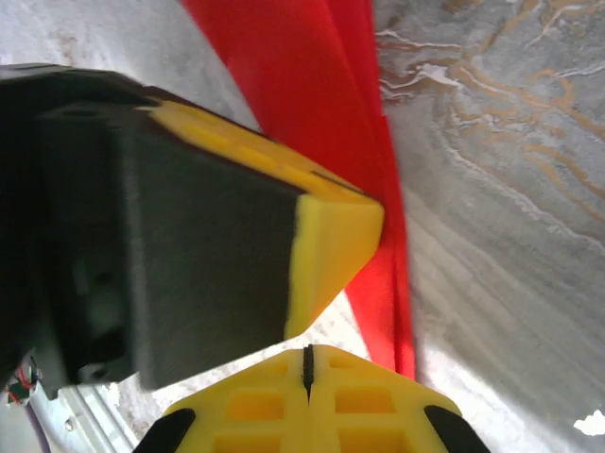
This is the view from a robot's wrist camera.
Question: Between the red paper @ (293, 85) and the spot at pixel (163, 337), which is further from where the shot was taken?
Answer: red paper @ (293, 85)

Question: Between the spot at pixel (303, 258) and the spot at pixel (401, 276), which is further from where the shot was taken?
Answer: spot at pixel (401, 276)

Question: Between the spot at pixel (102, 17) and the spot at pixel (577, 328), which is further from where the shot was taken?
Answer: spot at pixel (102, 17)

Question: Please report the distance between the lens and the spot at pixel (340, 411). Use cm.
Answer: 7

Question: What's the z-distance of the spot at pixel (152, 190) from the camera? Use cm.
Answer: 6

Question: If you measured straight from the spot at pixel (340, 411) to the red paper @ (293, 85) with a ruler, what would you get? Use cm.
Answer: 9

